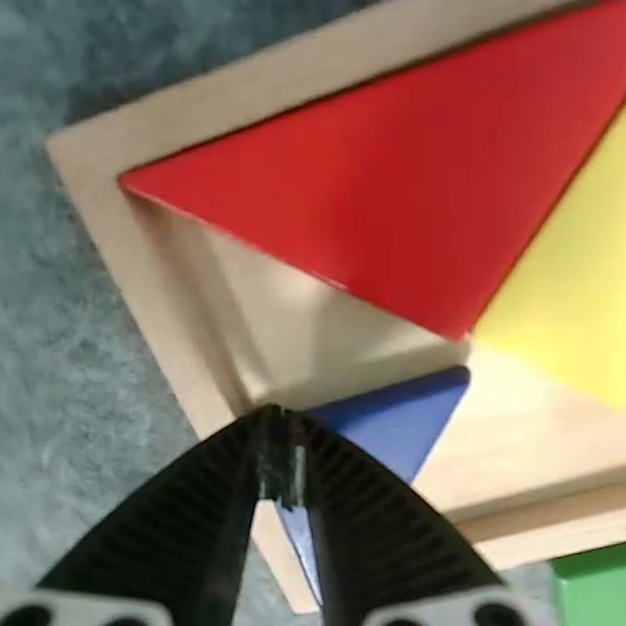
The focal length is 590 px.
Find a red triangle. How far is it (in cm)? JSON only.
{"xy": [403, 188], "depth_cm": 10.1}
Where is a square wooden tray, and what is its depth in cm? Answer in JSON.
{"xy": [543, 472], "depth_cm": 13.3}
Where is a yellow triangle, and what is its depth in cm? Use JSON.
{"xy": [612, 300], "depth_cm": 10.8}
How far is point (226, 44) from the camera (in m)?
0.10
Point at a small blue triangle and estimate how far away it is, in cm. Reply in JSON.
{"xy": [398, 420], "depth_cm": 12.1}
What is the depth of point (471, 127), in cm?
9.7
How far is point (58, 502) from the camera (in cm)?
14.3
